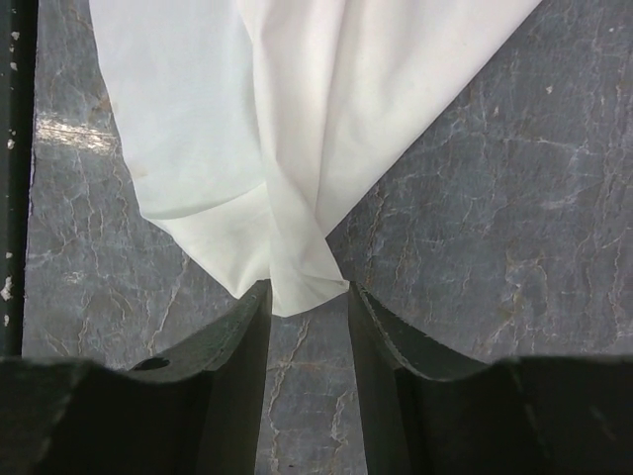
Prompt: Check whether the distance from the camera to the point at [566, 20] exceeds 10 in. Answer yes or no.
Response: no

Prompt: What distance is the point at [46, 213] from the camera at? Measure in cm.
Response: Close to 17.8 cm.

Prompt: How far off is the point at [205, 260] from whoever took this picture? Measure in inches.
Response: Its depth is about 7.1 in.

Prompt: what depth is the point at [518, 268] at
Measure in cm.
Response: 20.7 cm.

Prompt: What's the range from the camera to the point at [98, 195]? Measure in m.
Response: Looks like 0.177 m.

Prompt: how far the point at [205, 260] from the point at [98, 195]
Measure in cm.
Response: About 5.7 cm.

